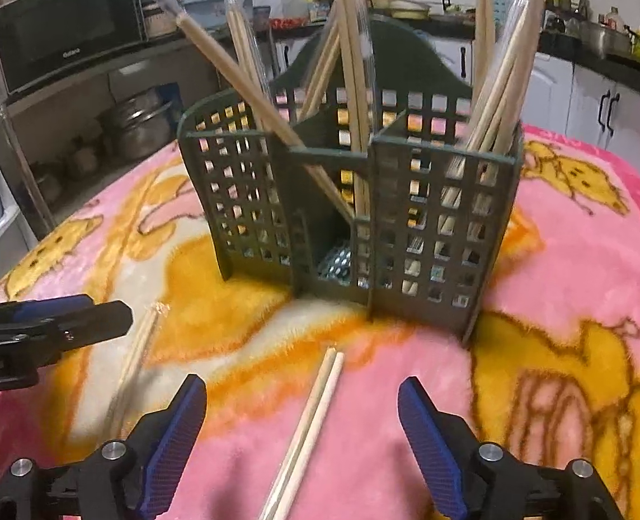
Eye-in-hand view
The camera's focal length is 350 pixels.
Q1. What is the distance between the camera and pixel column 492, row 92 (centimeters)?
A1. 14.7 centimeters

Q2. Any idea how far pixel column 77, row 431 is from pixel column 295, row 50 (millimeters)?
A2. 1558 millimeters

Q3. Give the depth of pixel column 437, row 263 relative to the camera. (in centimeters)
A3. 16.2 centimeters

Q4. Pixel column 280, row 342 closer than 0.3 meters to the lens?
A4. yes

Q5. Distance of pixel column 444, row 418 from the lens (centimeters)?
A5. 8.9 centimeters

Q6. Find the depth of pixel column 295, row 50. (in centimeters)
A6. 131.5 centimeters

